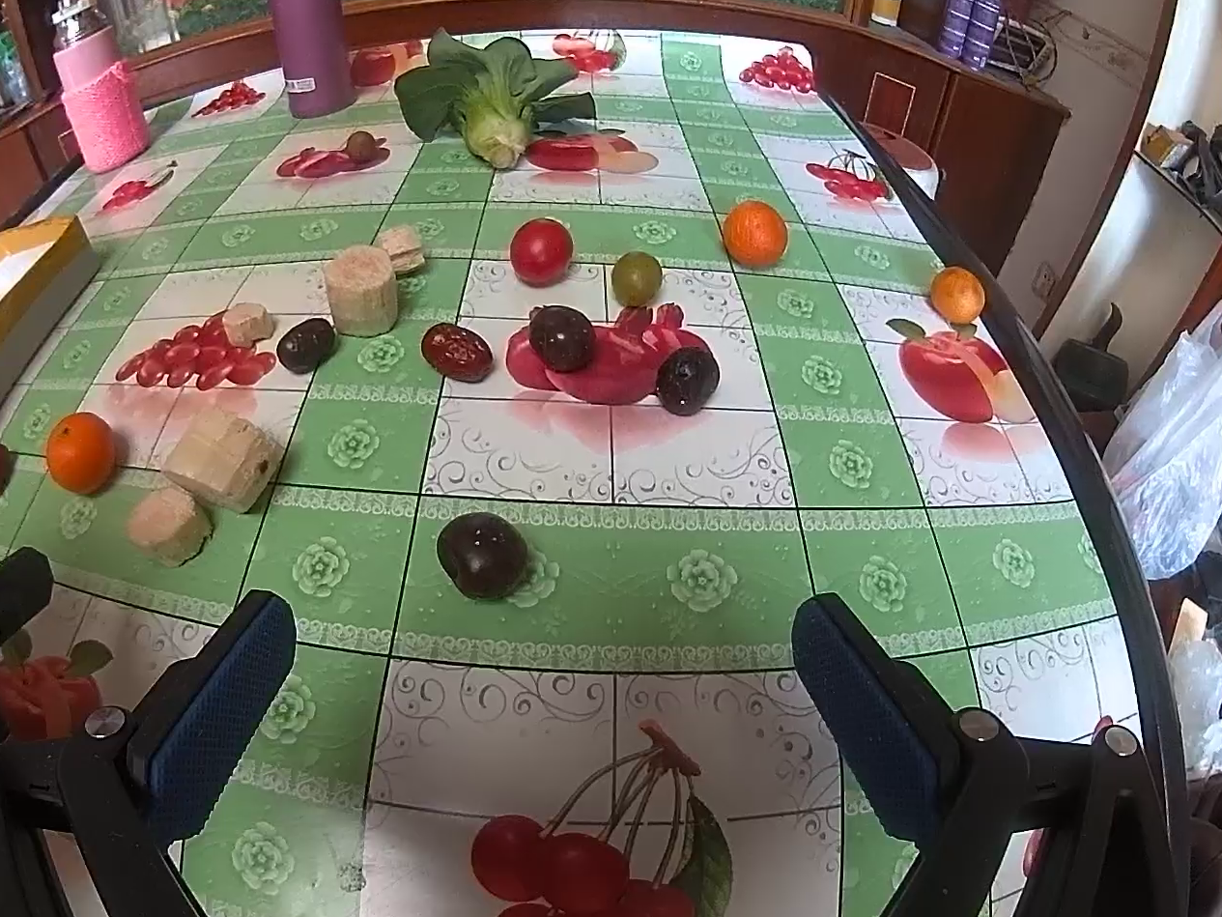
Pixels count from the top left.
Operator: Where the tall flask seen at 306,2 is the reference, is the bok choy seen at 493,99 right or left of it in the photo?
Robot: right
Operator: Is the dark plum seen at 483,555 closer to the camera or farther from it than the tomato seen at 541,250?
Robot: closer
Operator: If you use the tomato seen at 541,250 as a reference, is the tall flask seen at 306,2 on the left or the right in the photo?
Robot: left
